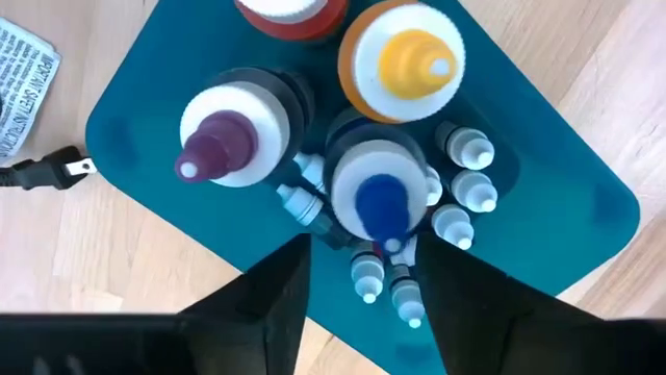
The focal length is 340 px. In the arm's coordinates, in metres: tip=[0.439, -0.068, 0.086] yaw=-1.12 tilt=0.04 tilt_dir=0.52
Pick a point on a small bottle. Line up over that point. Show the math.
Small bottle: at (452, 223)
Where the gripper would land: (354, 176)
Offset right in the picture ≈ 0.043 m
Offset up in the picture ≈ -0.010 m
Picture right, in the arm's axes = (cos(yaw), sin(yaw)) = (cos(-1.12), sin(-1.12)) = (0.436, -0.900)
Picture up, in the arm's axes = (-sin(yaw), cos(yaw)) = (0.900, 0.436)
Move = offset right × picture right + offset up × picture up = 0.043 × (0.436, -0.900) + (-0.010) × (0.900, 0.436) = (0.010, -0.043) m
New position = tip + move = (0.439, -0.068) + (0.010, -0.043) = (0.449, -0.111) m
Distance to move = √(0.010² + (-0.043)²) = 0.044 m
Lined up already (within 0.02 m)? 0.044 ≥ 0.02, so no
